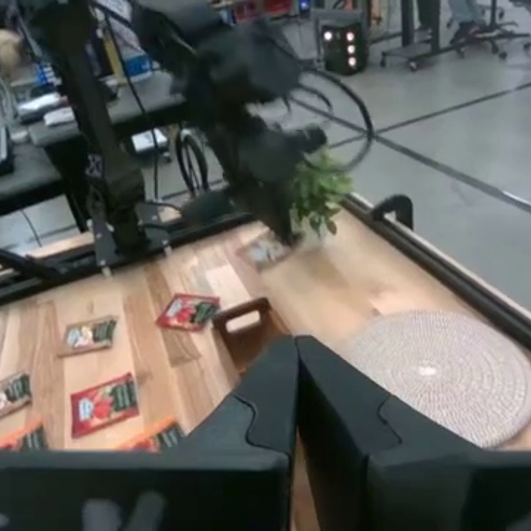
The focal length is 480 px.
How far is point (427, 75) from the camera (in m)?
4.441
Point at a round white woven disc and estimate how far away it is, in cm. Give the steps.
Location: (434, 356)
Opposite edges: (379, 319), (530, 420)
Size in the image = sqrt((530 - 379)^2 + (420 - 319)^2) = 182 px
Actual size ≈ 18.6 cm
Distance from the camera = focal length * actual size / size in the image = 480 * 18.6 / 182 = 49.1 cm
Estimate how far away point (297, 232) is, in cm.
70.1
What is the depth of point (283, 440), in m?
0.062
